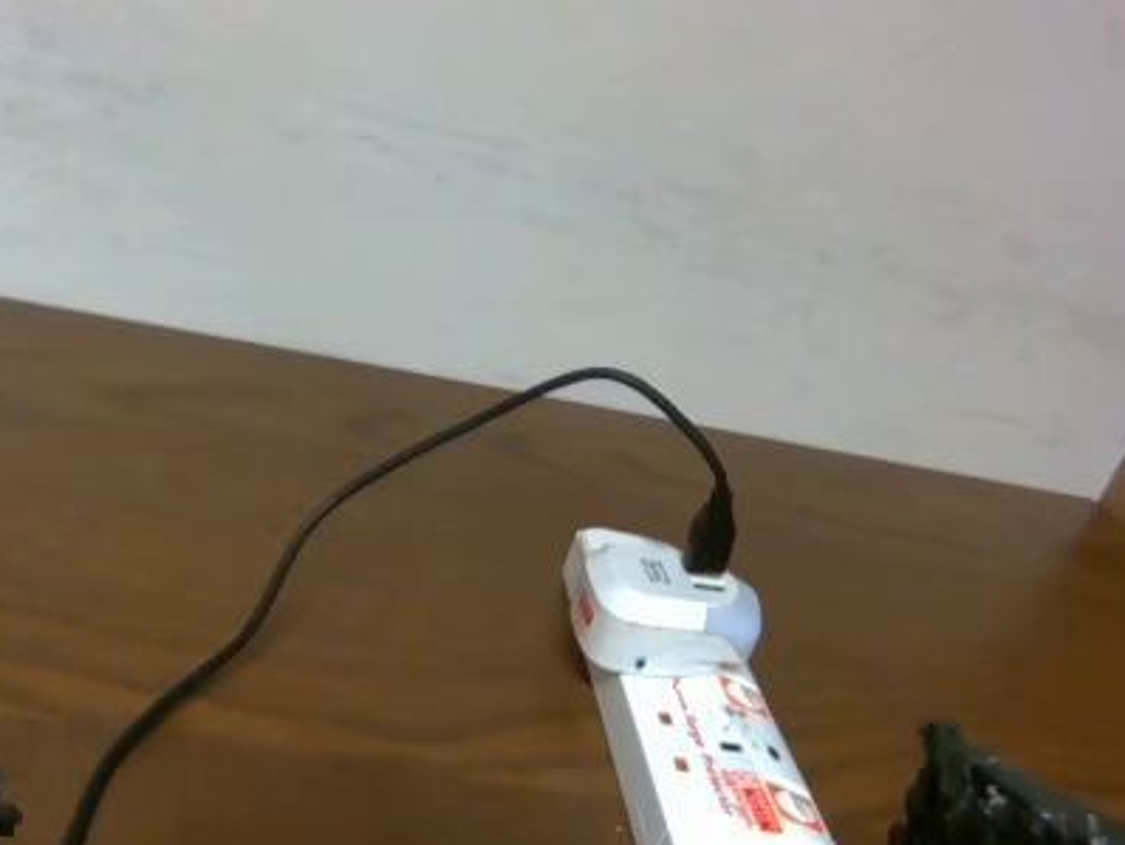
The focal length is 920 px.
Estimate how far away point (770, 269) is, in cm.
59.2
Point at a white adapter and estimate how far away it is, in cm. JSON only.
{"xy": [654, 592], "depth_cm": 34.2}
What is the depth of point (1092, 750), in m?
0.40
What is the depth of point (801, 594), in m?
0.46
